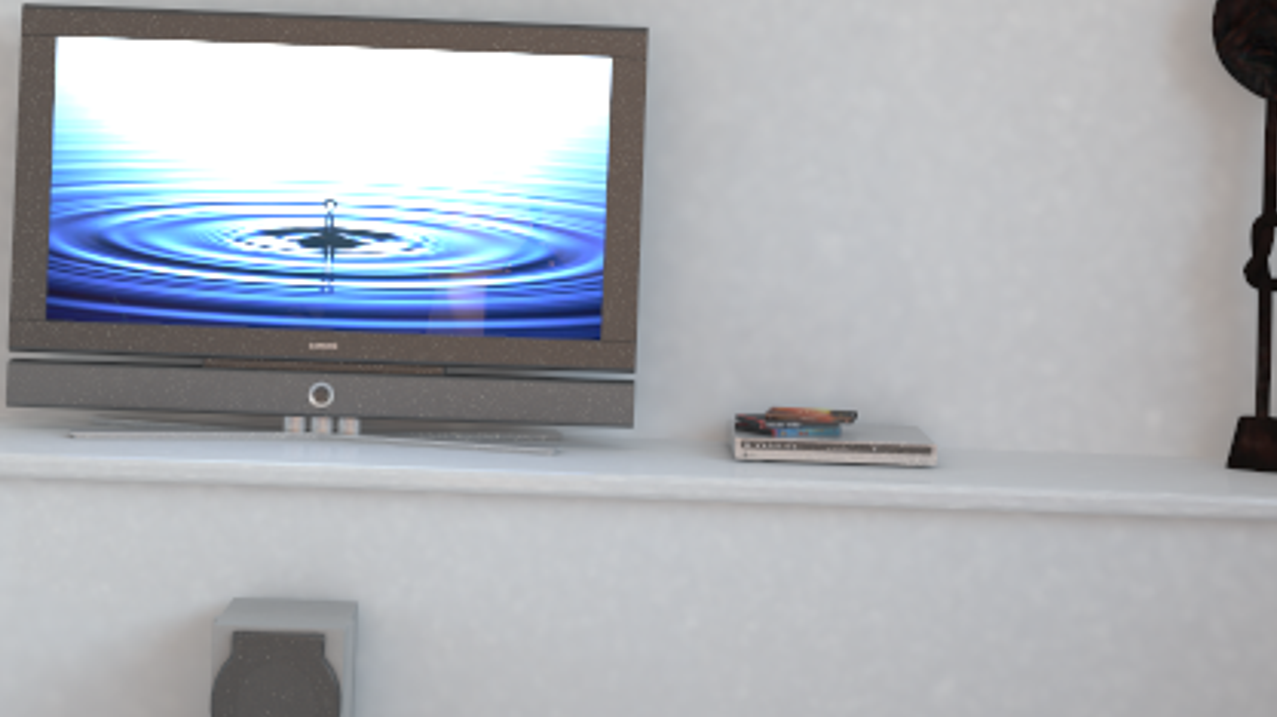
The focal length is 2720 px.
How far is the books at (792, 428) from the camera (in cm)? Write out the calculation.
Endpoints: (734, 423), (843, 435)
True size ≈ 23.9 cm
Size in pixels = sqrt((843 - 734)^2 + (435 - 423)^2) = 110 px
Distance from the camera = focal length * true size / size in pixels = 2720 * 23.9 / 110 = 591.0 cm
